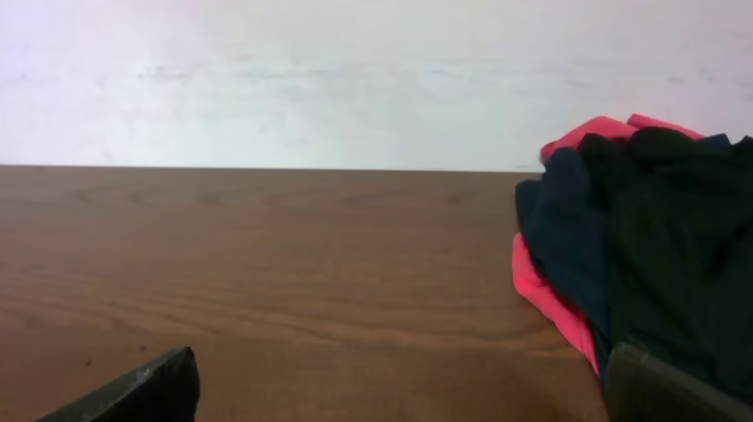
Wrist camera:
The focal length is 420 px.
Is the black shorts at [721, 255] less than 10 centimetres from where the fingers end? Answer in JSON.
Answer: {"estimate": false}
